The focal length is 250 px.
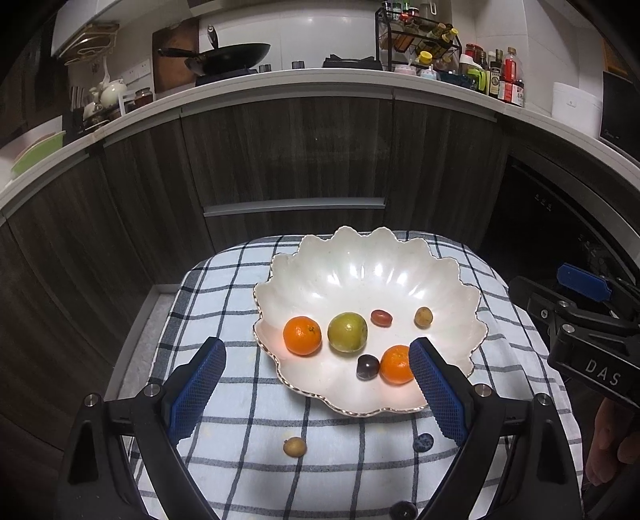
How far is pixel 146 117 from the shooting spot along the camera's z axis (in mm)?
475

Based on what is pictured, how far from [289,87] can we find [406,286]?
0.548 meters

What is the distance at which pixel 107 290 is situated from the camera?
0.643 meters

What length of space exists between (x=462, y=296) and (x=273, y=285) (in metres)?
0.255

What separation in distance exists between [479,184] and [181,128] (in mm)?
947

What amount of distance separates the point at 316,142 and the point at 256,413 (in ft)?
2.071

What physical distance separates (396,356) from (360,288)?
0.478 feet

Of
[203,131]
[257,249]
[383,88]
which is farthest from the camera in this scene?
[203,131]

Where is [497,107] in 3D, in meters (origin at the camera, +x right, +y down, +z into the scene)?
(0.535, -0.491, 0.451)

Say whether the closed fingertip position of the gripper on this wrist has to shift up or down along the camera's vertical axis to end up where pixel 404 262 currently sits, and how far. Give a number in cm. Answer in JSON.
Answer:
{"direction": "up", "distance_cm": 5.0}

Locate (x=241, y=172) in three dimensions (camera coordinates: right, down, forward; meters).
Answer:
(-0.223, -0.292, 0.653)

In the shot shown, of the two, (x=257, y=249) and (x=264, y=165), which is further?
(x=264, y=165)

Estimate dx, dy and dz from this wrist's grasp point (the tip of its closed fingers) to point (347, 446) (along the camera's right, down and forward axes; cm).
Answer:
(3.1, 14.7, 7.8)

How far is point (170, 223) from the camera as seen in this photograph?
75.2 cm

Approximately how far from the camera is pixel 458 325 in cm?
27.6

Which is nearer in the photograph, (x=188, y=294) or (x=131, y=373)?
(x=188, y=294)

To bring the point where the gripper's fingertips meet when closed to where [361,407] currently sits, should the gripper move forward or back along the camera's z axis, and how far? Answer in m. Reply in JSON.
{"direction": "forward", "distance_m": 0.066}

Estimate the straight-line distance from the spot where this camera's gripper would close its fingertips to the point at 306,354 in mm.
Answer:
160

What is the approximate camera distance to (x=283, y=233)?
802 millimetres

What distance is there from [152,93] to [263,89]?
0.859 m

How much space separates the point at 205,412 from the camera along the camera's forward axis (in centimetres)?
23.0

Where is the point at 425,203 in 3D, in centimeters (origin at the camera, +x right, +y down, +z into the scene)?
(35.1, -22.6, 72.3)

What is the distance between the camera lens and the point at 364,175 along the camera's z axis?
2.200 ft

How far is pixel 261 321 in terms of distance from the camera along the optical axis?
10.34 inches

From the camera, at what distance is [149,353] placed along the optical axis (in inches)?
30.73

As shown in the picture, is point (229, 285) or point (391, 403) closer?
point (391, 403)

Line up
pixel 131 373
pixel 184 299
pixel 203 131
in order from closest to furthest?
pixel 184 299 < pixel 203 131 < pixel 131 373
